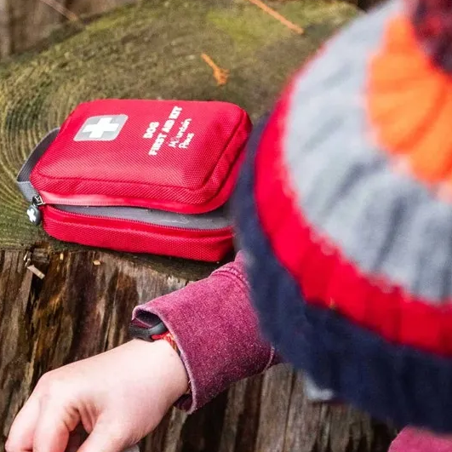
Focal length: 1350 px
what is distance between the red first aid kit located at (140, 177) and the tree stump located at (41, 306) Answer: Around 5.0 inches
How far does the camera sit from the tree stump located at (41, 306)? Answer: Around 40.2 inches
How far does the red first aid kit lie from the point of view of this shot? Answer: Around 38.5 inches
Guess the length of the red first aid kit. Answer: Around 6.4 inches
